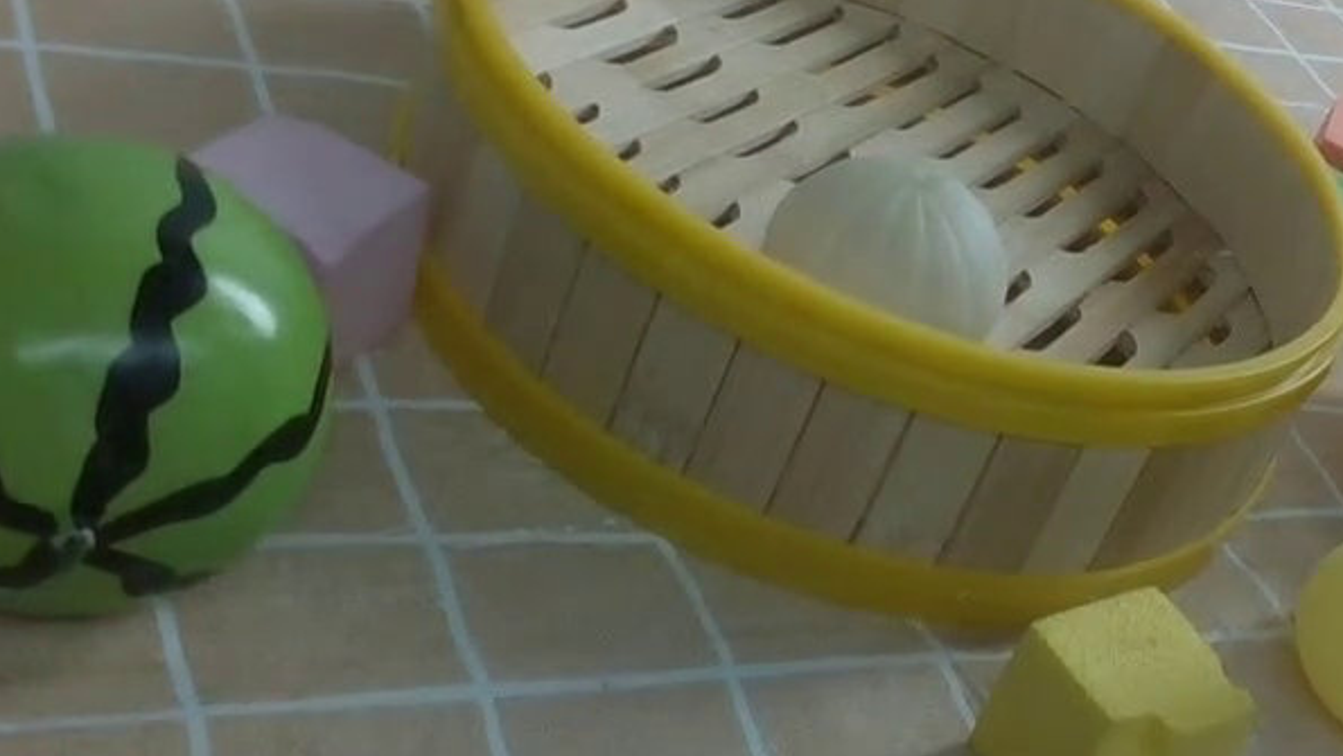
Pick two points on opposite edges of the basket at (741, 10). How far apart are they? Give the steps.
Actual size ≈ 19.0 cm
Opposite edges: (442, 54), (1284, 426)
Size in the image = sqrt((1284 - 442)^2 + (426 - 54)^2) = 921 px
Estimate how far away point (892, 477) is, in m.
0.397
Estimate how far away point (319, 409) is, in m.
0.330
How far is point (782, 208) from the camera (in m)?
0.431
